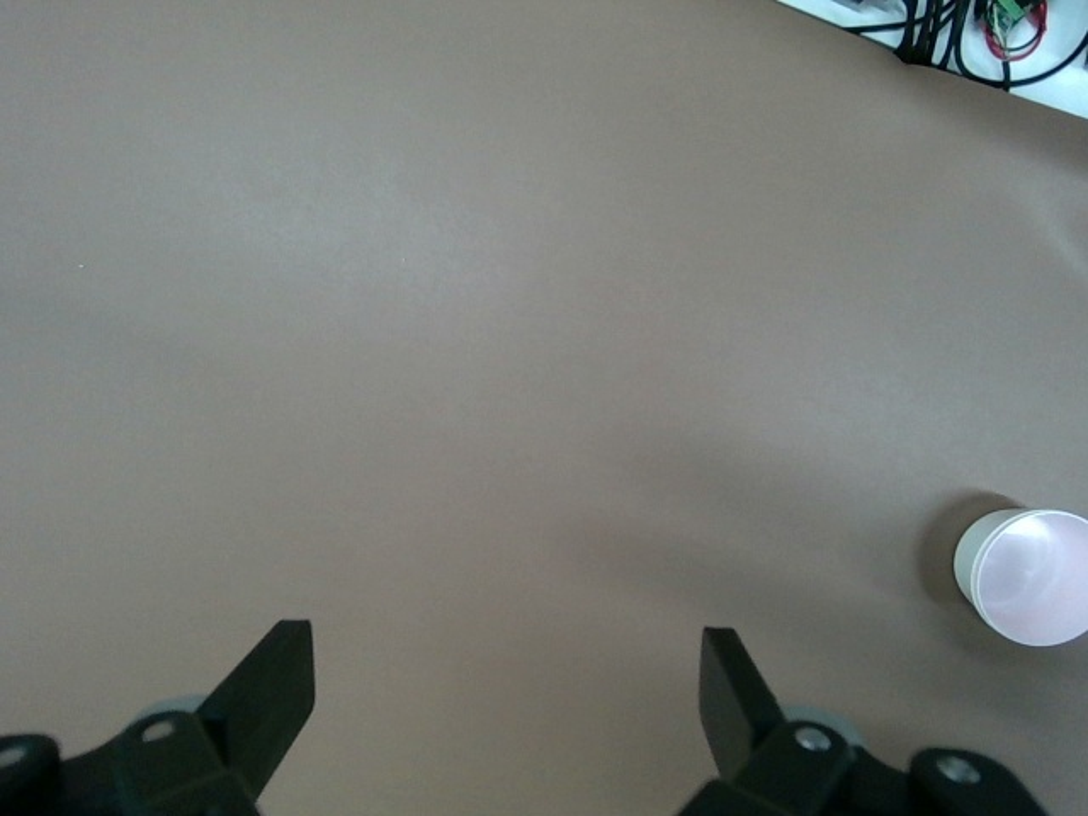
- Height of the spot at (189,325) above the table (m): 0.000
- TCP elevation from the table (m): 0.425
